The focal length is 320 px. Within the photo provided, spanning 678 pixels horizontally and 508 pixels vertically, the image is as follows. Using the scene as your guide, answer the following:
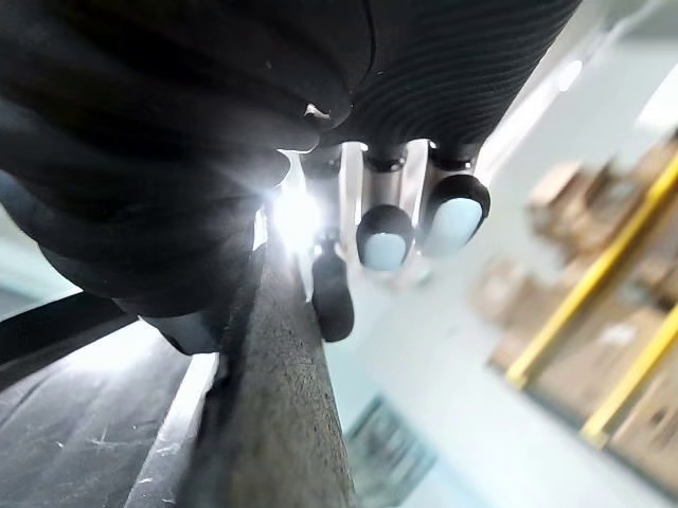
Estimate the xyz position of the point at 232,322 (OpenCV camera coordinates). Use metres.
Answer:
(-0.019, 0.011, 0.063)

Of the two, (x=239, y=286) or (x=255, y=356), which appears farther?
(x=239, y=286)

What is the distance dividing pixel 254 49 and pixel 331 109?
0.072 ft

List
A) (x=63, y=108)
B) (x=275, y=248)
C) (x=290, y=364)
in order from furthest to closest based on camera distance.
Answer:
(x=275, y=248), (x=290, y=364), (x=63, y=108)

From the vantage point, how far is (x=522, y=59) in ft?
0.222

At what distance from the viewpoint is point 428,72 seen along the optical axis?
67mm

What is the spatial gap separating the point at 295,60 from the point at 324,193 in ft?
0.228

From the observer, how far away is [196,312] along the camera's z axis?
0.280 feet

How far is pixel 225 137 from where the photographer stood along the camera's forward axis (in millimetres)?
56

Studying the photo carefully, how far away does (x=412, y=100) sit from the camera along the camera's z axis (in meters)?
0.076

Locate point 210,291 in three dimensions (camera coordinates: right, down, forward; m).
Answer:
(-0.032, 0.006, 0.085)

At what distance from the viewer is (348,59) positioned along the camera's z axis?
5.7 cm

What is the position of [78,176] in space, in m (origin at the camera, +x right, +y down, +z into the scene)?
(-0.039, -0.014, 0.050)

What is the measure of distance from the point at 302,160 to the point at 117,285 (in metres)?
0.070

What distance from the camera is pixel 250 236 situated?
88mm

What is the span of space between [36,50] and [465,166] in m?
0.108

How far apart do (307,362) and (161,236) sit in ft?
0.133

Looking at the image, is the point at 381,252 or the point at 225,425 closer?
the point at 225,425

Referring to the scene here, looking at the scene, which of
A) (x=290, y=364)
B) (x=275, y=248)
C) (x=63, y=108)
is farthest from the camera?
(x=275, y=248)

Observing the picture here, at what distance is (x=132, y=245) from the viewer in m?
0.064

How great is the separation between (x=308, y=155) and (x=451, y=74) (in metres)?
0.054

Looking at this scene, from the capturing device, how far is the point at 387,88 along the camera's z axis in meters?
0.072

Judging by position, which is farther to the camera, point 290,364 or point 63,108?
point 290,364
